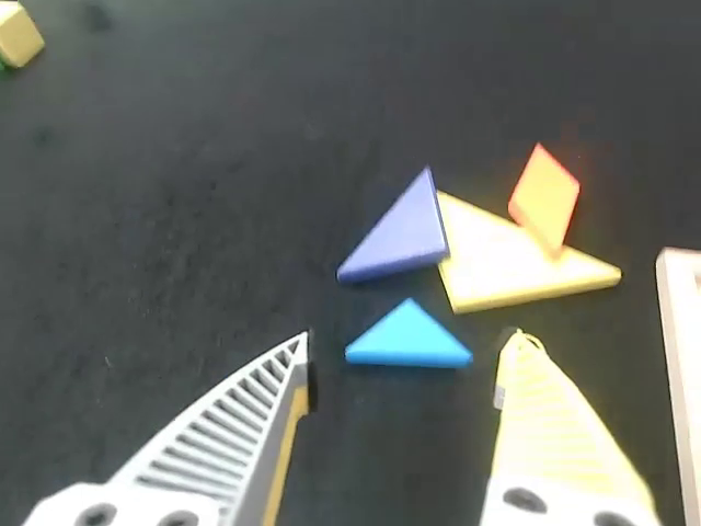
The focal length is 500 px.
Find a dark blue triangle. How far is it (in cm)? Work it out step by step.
Pixel: (401, 232)
Edges: (379, 219), (432, 265)
Apparent span = √((432 − 379)² + (265 − 219)²) = 70 px
Physical span ≈ 3.1 cm
Depth = focal length × physical span ÷ apparent span = 500 × 3.1 ÷ 70 = 22.1 cm
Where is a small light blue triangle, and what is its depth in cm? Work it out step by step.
Pixel: (405, 347)
Edges: (408, 365), (410, 299)
Apparent span = √((410 − 408)² + (365 − 299)²) = 66 px
Physical span ≈ 2.6 cm
Depth = focal length × physical span ÷ apparent span = 500 × 2.6 ÷ 66 = 19.7 cm
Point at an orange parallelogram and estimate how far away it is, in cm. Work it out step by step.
Pixel: (546, 196)
Edges: (515, 185), (572, 213)
Apparent span = √((572 − 515)² + (213 − 185)²) = 64 px
Physical span ≈ 2.7 cm
Depth = focal length × physical span ÷ apparent span = 500 × 2.7 ÷ 64 = 21.1 cm
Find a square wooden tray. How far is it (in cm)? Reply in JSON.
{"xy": [681, 329], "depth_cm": 18.7}
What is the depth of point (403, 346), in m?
0.189
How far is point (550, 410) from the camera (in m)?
0.099
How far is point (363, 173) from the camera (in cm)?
25.4
